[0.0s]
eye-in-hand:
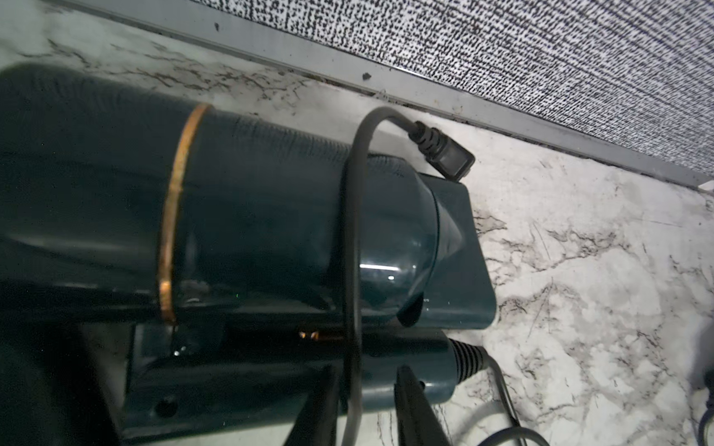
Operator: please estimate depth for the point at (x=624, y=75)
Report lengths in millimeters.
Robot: 205
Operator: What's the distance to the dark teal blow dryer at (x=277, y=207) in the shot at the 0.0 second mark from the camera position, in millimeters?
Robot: 78
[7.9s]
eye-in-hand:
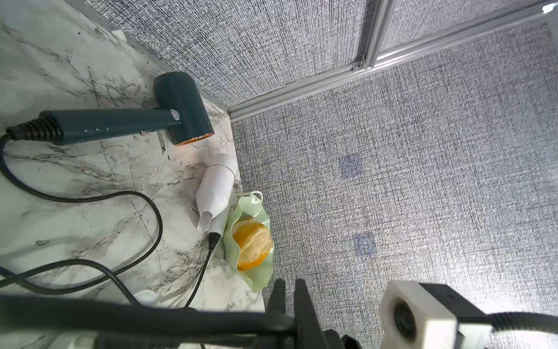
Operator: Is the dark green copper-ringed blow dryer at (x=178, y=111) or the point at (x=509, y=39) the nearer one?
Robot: dark green copper-ringed blow dryer at (x=178, y=111)
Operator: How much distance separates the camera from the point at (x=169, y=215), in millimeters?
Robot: 328
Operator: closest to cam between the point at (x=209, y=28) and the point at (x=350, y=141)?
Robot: point at (x=209, y=28)
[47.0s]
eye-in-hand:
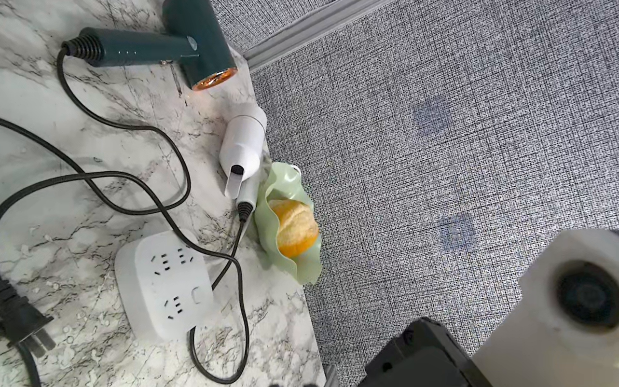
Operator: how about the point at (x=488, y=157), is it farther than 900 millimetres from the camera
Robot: no
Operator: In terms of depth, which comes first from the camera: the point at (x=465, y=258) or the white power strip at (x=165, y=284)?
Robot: white power strip at (x=165, y=284)
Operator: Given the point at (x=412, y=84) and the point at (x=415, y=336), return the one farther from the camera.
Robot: point at (x=412, y=84)
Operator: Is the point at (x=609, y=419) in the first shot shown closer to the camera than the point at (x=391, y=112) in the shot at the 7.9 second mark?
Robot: yes
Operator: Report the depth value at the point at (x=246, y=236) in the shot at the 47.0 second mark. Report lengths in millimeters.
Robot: 530
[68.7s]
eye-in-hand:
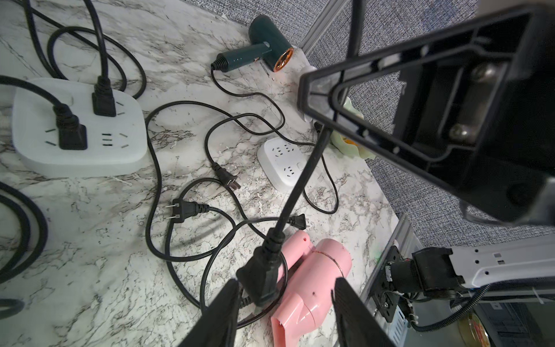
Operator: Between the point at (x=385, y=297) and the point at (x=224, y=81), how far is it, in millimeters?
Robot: 549
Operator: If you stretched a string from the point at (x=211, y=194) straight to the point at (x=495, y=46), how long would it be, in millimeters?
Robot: 288
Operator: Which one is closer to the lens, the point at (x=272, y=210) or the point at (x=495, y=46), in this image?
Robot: point at (x=495, y=46)
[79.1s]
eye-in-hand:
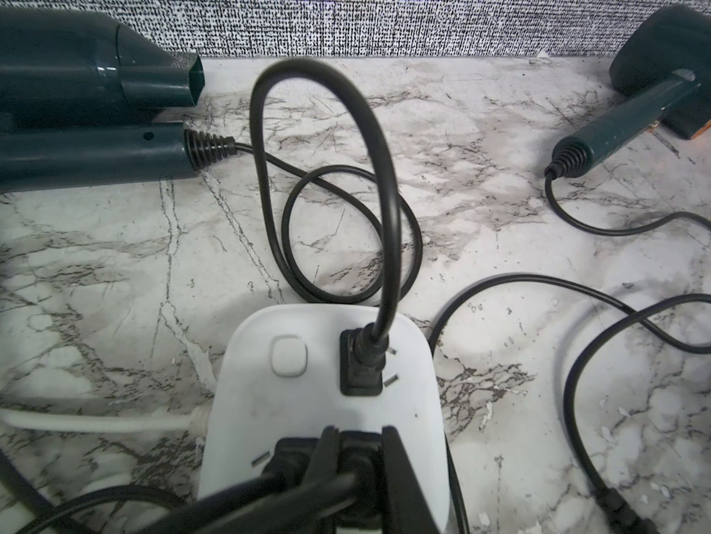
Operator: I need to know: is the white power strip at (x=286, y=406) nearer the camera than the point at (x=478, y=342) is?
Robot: yes
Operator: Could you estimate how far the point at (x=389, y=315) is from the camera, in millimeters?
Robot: 81
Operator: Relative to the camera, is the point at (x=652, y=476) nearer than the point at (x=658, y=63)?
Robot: yes
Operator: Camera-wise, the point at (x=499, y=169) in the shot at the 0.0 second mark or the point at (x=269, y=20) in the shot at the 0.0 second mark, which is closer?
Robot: point at (x=269, y=20) in the shot at the 0.0 second mark
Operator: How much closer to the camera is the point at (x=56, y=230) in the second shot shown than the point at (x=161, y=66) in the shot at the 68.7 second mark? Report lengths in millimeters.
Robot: 125
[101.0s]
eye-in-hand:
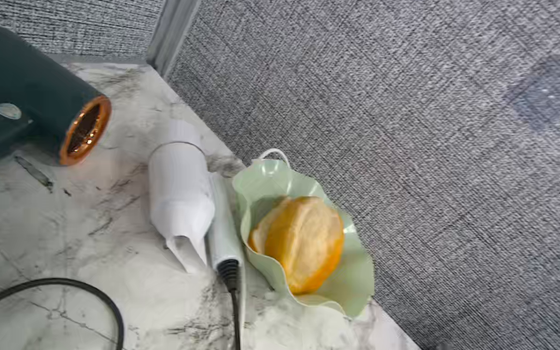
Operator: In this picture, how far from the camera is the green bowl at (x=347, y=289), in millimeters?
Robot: 371
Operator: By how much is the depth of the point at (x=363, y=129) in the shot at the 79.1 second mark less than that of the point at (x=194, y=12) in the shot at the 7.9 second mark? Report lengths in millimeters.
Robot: 281
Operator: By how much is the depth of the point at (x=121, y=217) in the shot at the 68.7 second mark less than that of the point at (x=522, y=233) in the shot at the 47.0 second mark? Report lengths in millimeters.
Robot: 448
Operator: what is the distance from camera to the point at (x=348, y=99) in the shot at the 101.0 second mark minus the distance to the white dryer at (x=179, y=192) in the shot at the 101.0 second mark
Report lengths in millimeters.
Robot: 222
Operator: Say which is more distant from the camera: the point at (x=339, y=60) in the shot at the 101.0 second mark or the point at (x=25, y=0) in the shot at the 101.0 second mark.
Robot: point at (x=339, y=60) in the shot at the 101.0 second mark
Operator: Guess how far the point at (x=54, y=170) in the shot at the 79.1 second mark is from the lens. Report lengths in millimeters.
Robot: 175
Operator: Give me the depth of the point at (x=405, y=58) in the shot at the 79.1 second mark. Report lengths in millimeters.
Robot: 311
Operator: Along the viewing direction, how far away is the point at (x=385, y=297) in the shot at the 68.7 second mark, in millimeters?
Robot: 420
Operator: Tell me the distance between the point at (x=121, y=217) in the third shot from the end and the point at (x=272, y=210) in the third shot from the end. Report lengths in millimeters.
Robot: 205
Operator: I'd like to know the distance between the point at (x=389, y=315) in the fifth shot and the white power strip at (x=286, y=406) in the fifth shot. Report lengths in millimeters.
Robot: 48
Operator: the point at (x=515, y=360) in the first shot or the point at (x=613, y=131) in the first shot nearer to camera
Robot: point at (x=515, y=360) in the first shot
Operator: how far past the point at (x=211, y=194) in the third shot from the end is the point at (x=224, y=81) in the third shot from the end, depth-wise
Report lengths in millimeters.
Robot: 116
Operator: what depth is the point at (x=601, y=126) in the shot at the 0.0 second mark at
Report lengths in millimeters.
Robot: 254
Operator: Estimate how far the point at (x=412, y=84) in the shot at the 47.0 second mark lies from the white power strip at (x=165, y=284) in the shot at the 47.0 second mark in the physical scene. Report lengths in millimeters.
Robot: 625
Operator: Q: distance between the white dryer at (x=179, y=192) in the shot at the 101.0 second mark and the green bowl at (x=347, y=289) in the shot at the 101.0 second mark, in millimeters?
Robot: 225
